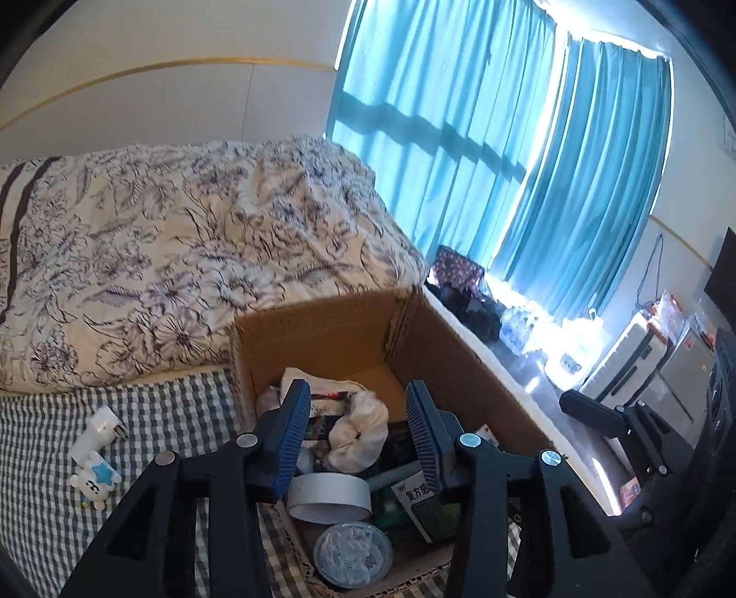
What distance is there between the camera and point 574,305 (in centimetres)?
156.4

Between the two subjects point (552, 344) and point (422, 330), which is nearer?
point (422, 330)

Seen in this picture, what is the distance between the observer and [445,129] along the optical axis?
3.985 ft

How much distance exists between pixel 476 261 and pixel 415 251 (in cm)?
160.2

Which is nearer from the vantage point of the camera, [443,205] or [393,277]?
[393,277]

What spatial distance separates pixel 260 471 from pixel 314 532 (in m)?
0.256

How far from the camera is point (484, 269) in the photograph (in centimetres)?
186.5

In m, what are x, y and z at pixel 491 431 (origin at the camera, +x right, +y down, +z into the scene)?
(0.139, 0.119, 0.251)

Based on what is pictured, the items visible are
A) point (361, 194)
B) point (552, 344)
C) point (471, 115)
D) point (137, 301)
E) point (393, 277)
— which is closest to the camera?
point (137, 301)

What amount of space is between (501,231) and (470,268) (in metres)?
0.466

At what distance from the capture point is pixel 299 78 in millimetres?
779

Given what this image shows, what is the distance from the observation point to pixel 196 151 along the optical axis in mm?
502

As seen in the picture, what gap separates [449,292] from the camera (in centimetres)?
164.8

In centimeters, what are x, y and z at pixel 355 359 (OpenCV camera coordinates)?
(-0.1, 5.9, 38.8)

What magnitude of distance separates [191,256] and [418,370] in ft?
1.334

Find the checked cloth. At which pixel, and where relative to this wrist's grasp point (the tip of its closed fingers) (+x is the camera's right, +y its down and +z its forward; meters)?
(152, 414), offset (-0.282, 0.102, 0.170)

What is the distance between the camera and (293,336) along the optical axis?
1.001 ft

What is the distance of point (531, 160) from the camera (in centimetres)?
154.2
